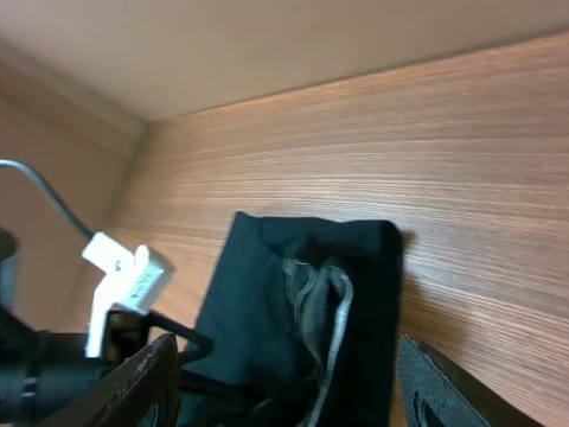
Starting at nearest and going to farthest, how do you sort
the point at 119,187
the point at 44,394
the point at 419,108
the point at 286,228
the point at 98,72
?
the point at 44,394 → the point at 419,108 → the point at 286,228 → the point at 98,72 → the point at 119,187

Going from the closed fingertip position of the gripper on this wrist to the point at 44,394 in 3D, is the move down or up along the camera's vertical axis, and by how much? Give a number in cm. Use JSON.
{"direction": "down", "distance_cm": 7.5}

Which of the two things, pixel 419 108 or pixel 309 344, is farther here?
pixel 419 108

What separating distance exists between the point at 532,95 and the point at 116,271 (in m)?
0.35

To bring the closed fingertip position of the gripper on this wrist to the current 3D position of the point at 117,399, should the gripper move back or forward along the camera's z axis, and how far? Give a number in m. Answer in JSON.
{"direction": "back", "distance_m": 0.031}

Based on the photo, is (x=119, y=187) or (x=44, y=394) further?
(x=119, y=187)

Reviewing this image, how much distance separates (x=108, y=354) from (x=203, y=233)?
1.109ft

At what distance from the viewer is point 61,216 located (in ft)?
2.93

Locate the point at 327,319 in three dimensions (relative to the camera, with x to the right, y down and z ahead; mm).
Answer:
(38, 91, 331)

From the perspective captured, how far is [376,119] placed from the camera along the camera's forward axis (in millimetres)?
426

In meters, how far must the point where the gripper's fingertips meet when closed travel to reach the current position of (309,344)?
0.26

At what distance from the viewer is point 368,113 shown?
43.9 cm

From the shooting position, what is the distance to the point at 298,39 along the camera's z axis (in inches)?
17.50

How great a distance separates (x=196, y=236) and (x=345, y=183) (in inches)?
11.09

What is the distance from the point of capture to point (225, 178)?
0.61m

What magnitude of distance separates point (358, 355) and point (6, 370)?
9.50 inches

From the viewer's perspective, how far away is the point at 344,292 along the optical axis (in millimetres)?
327

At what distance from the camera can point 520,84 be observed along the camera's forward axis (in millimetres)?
321

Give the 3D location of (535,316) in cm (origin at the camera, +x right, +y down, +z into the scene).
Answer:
(17.0, 6.9, 25.3)

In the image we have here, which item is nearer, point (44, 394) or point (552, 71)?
point (44, 394)

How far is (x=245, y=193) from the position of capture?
553 mm

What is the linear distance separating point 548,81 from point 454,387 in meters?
0.33

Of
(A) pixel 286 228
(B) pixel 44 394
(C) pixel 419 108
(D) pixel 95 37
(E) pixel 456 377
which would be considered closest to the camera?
(E) pixel 456 377

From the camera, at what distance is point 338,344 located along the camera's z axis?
1.026 feet

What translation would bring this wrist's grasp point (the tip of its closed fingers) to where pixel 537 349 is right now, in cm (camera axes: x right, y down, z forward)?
(16.3, 5.5, 15.0)

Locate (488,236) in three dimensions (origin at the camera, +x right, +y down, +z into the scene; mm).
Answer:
(160, 18, 294)

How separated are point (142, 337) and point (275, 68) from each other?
0.39m
